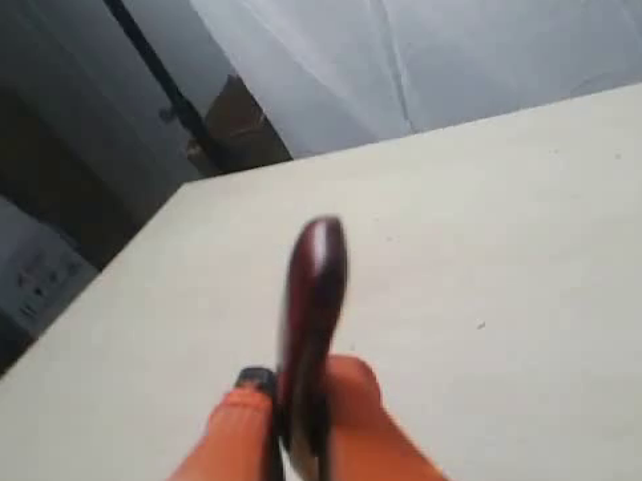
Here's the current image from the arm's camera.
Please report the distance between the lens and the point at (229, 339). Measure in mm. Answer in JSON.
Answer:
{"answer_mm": 510}
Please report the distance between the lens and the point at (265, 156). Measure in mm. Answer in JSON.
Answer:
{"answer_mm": 910}
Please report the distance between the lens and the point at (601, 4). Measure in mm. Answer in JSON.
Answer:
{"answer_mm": 600}
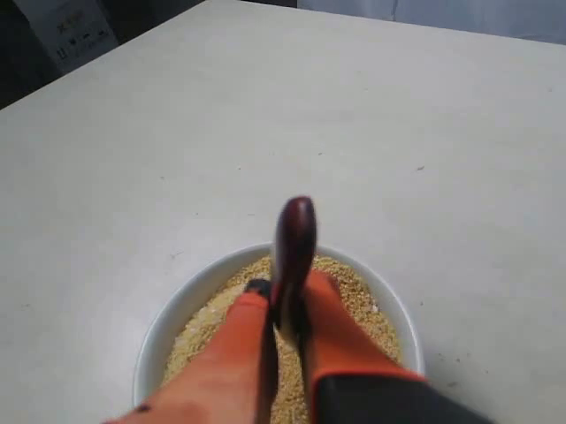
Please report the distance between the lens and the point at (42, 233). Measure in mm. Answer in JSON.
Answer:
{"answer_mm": 372}
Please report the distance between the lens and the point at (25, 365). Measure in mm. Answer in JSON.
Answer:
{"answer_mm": 280}
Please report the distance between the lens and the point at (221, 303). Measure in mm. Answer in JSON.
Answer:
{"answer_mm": 226}
